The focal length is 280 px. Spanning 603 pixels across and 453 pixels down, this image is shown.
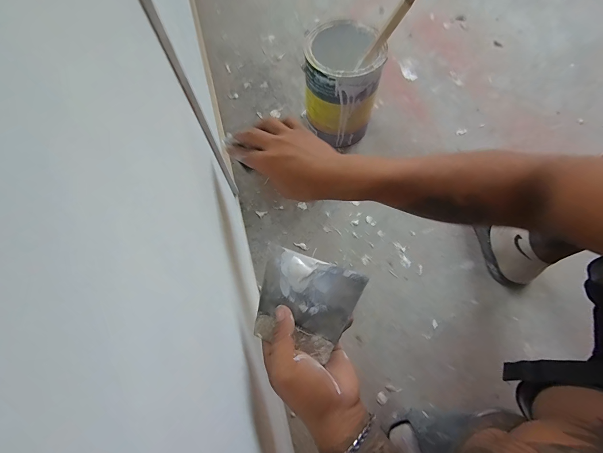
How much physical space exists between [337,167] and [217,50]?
0.776 meters

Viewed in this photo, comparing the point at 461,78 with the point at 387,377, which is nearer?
the point at 387,377

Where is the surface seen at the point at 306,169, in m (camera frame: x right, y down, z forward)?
(0.005, -0.064, 0.314)

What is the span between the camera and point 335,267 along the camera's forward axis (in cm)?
28.5

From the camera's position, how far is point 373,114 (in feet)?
2.489

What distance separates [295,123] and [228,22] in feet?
2.611

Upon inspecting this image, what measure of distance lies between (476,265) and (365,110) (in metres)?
0.416

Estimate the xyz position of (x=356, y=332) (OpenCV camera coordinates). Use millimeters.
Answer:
(107, 206, 543)

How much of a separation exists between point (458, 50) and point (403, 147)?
0.431m

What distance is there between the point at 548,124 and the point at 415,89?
36.1cm

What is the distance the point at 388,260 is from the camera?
0.605m

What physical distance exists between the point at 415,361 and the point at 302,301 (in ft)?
1.211

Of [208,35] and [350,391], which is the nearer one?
[350,391]

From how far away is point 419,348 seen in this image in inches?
21.27

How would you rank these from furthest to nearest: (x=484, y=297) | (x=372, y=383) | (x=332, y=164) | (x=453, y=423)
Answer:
(x=484, y=297)
(x=372, y=383)
(x=453, y=423)
(x=332, y=164)

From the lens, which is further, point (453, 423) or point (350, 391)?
point (453, 423)

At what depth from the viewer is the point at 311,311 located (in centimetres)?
28.5

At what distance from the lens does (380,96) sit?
0.780 meters

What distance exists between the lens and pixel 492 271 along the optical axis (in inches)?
23.30

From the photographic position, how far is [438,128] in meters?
0.747

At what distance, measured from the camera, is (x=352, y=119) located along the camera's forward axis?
2.067 ft

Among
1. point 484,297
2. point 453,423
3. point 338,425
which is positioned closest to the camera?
point 338,425

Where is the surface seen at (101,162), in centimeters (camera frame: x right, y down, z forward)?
(-40.4, -12.9, 56.7)
